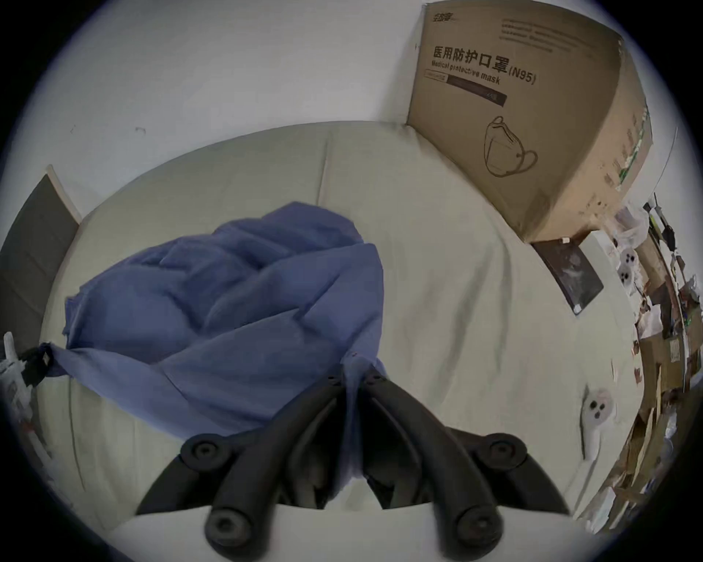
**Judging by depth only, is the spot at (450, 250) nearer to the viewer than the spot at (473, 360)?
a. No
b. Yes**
a. No

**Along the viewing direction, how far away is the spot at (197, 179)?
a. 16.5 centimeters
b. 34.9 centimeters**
b. 34.9 centimeters

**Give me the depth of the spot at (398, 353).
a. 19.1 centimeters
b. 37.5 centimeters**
a. 19.1 centimeters

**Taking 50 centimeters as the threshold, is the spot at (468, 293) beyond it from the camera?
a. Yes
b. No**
b. No

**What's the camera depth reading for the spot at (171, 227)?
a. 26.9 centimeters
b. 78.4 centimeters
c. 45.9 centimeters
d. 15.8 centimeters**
a. 26.9 centimeters

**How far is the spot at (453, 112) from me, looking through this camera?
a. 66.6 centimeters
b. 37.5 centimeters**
b. 37.5 centimeters

